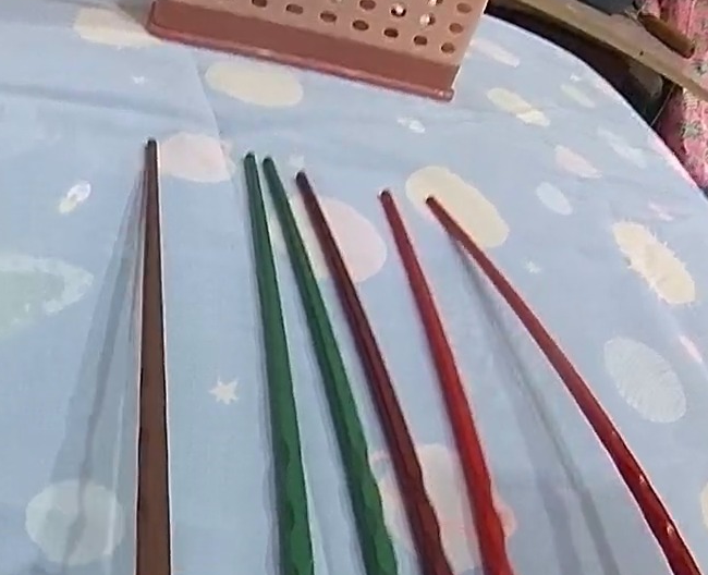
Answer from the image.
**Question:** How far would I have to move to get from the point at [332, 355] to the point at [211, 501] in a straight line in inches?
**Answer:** Going straight from the point at [332, 355] to the point at [211, 501] covers 2.6 inches.

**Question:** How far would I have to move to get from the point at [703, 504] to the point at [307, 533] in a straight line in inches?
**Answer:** Going straight from the point at [703, 504] to the point at [307, 533] covers 7.1 inches.

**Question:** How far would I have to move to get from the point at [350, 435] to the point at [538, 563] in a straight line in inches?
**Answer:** Going straight from the point at [350, 435] to the point at [538, 563] covers 2.9 inches.

